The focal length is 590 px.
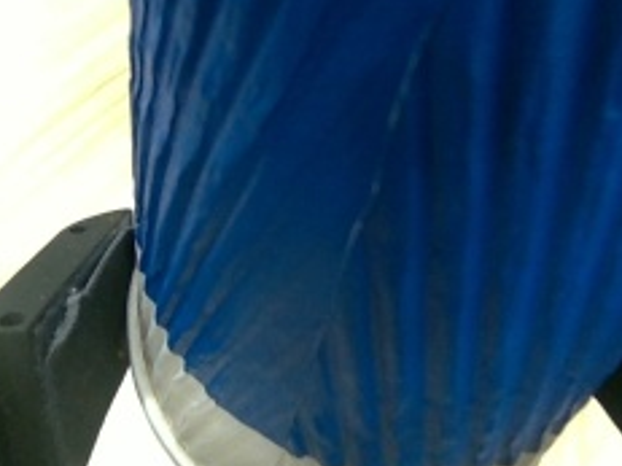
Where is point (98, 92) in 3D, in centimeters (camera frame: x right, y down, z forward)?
(-11.8, -7.8, 31.6)

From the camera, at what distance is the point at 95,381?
0.081 meters

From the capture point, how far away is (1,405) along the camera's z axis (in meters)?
0.068

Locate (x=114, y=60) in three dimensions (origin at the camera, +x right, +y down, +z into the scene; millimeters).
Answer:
(-114, -100, 330)

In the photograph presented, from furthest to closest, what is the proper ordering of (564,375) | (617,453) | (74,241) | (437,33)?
(617,453) → (74,241) → (564,375) → (437,33)

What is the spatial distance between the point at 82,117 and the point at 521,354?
29.4cm

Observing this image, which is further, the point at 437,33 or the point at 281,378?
the point at 281,378

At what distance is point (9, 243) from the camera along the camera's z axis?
26.4 cm

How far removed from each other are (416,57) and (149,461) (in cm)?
22.6

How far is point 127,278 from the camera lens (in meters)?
0.091

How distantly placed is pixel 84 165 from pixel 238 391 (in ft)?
0.813

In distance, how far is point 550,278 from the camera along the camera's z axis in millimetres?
55

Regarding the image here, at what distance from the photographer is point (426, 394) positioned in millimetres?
65

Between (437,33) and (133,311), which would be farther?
(133,311)

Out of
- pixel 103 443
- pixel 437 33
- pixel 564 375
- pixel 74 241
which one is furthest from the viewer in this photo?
pixel 103 443

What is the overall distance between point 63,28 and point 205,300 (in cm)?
32.6

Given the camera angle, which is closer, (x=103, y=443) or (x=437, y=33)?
(x=437, y=33)

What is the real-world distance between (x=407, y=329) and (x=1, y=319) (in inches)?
1.83

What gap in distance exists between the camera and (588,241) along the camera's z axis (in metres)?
0.052

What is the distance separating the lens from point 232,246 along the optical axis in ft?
0.200

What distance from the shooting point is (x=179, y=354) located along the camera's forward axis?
0.079 meters

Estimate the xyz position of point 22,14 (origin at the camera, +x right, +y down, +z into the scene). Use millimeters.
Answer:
(-172, -130, 334)
